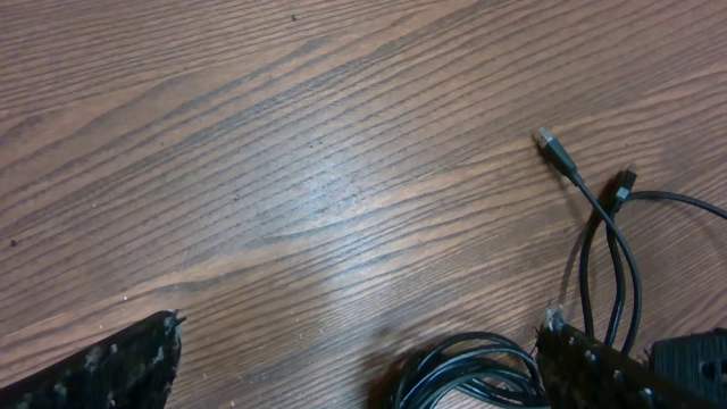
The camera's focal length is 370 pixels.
> What depth does the camera see the coil seen at (471,369) at?
224mm
> What depth does the camera see the point at (198,100) at?
240mm
> What depth does the camera see the black plug seen at (624,181) at?
274mm
> What depth does the camera see the point at (184,307) at?
219mm
